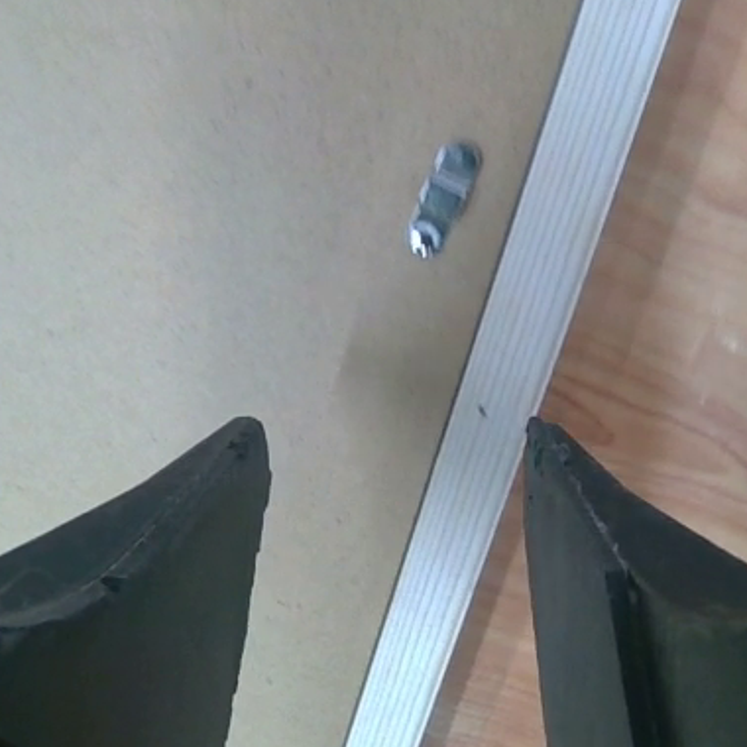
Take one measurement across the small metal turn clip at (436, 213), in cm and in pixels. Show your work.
Actual span ≈ 2.4 cm
Opposite edges: (417, 256), (467, 145)
Span in pixels = √((467 − 417)² + (256 − 145)²) = 122 px
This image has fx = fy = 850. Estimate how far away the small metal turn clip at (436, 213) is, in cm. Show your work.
Distance from the camera = focal length × actual span ÷ span in pixels = 850 × 2.4 ÷ 122 = 16.7 cm
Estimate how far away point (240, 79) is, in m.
0.164
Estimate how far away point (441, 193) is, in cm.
16.5
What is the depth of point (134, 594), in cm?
8.0
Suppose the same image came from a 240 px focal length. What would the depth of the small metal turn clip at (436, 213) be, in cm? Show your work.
Distance from the camera = focal length × actual span ÷ span in pixels = 240 × 2.4 ÷ 122 = 4.7 cm
